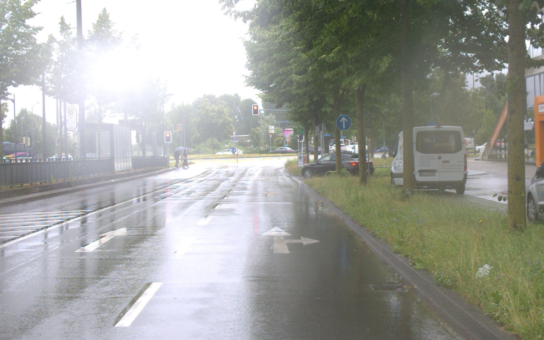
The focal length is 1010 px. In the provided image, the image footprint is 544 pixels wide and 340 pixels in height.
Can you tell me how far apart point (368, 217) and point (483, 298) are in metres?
11.6

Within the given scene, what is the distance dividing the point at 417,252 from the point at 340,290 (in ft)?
83.1

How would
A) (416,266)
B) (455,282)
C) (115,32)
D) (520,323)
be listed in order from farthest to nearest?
(115,32) → (416,266) → (455,282) → (520,323)

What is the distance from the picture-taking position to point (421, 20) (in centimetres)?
2257

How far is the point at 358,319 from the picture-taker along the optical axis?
37.7 m

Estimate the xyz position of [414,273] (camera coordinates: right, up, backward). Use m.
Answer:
(1.74, -1.26, -12.32)

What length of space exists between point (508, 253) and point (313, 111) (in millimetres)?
50709

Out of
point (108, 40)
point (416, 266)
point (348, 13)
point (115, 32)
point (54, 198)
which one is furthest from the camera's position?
point (115, 32)

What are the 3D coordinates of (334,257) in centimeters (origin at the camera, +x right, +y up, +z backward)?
(237, -330, -3808)

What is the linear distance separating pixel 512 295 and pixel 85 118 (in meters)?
40.9

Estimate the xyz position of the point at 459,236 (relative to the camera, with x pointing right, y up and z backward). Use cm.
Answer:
(244, -86, -1310)

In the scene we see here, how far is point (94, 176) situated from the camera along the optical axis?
148 feet

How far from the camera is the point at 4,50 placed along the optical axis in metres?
32.4

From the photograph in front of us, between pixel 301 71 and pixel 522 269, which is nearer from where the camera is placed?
pixel 522 269

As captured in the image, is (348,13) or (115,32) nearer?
(348,13)

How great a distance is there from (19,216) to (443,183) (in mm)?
15060

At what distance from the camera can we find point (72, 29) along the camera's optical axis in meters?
43.2

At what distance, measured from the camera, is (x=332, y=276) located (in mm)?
37896

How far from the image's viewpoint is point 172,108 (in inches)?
2874

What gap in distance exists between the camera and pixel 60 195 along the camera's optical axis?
3459 cm

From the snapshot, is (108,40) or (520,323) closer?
(520,323)

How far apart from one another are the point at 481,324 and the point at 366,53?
17.7m

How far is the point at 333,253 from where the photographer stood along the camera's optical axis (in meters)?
38.2
